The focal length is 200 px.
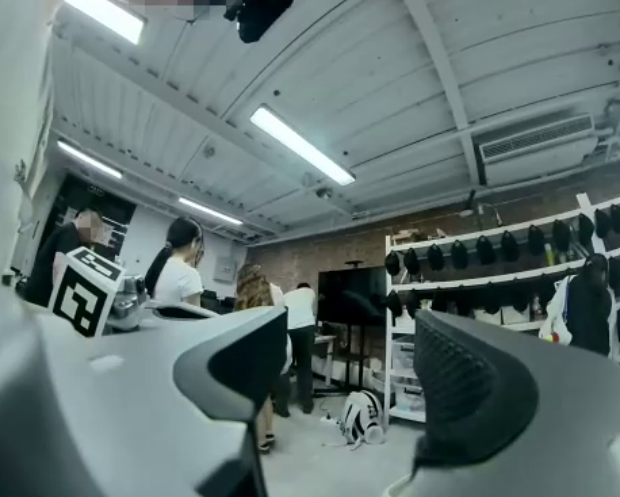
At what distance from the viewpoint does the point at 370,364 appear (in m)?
2.613

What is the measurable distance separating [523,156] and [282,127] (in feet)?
7.563

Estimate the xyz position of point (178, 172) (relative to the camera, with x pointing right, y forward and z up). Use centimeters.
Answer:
(-226.3, 308.8, 117.4)

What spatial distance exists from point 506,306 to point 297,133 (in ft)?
7.533

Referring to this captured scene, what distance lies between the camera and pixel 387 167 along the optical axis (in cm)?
228.3

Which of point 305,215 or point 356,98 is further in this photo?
point 305,215

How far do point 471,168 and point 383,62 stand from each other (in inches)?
61.63

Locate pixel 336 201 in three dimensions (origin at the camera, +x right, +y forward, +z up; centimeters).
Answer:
(40.0, 308.4, 73.1)

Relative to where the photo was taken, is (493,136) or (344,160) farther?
(344,160)

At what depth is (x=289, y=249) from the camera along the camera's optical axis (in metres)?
4.610

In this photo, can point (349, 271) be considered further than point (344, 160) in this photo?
Yes

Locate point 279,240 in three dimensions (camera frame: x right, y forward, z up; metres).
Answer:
(-0.708, 4.805, 0.180)

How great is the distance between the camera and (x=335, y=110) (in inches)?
62.49

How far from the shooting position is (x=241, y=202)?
3915 mm

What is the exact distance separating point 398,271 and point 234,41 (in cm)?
250.3

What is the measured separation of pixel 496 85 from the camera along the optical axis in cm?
88.8

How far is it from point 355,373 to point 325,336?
0.669 m

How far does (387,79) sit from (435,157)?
119.3cm

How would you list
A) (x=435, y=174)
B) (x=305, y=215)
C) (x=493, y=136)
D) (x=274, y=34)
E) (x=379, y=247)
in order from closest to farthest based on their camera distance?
(x=274, y=34) → (x=493, y=136) → (x=435, y=174) → (x=379, y=247) → (x=305, y=215)

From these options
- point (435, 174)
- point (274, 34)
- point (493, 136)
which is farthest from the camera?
point (435, 174)

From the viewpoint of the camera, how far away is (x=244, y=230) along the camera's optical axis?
5259 millimetres

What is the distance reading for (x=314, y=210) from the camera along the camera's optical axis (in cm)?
387.6

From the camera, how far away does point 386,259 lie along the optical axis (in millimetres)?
2034
